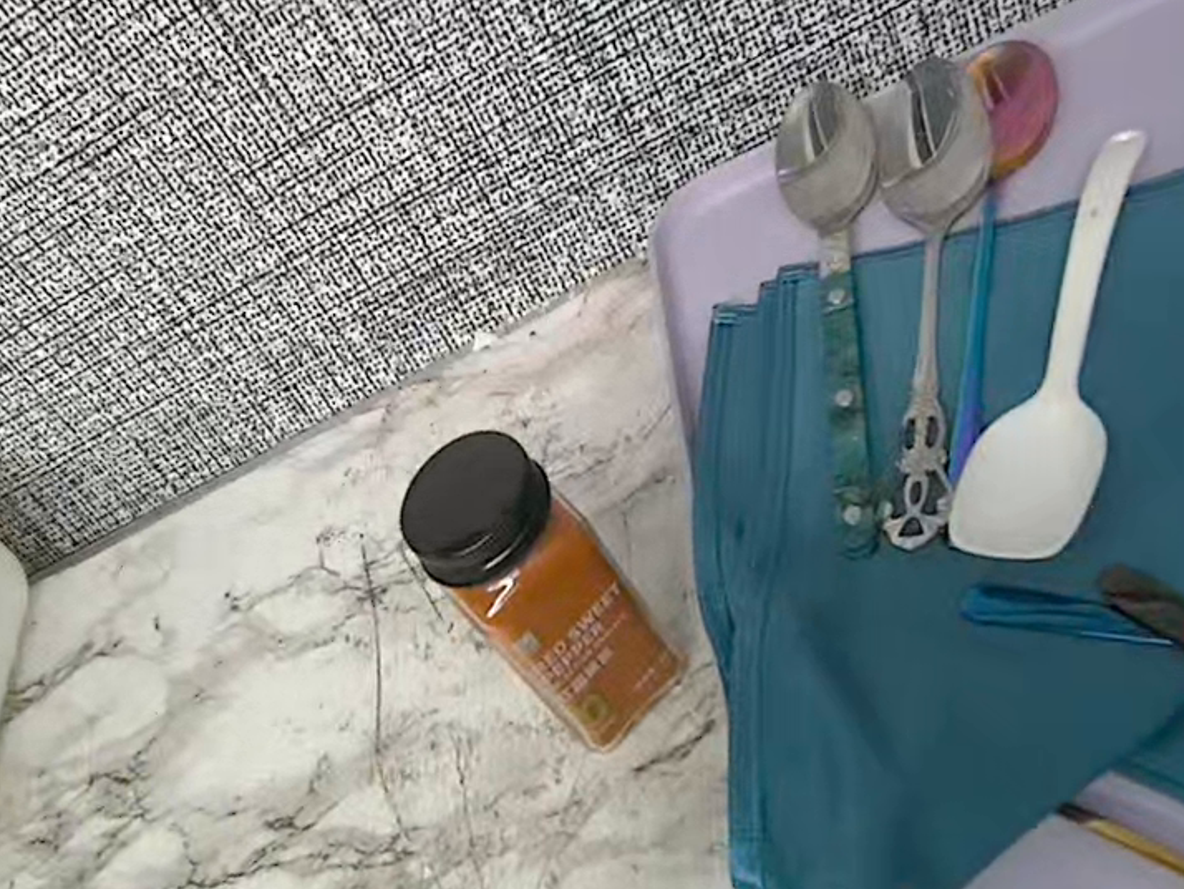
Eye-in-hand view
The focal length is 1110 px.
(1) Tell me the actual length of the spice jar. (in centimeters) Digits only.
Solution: 10.8
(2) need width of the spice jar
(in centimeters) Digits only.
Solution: 4.2
